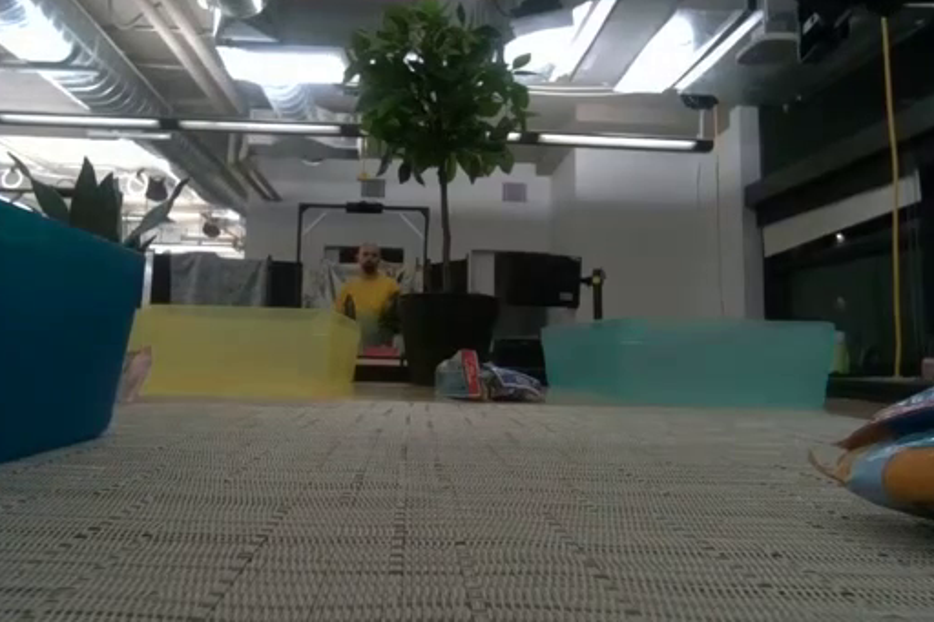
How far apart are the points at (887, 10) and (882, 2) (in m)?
0.007
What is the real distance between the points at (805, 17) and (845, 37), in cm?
4.8
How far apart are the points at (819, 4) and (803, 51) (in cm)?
6.7
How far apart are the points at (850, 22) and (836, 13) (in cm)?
4.8
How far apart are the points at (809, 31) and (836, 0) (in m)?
0.082
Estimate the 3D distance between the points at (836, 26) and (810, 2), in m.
0.065
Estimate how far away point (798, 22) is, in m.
0.493
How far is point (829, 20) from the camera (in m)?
0.433
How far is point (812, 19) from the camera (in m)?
0.481
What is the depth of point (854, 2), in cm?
43.5
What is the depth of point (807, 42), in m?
0.491
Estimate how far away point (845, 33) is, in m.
0.456
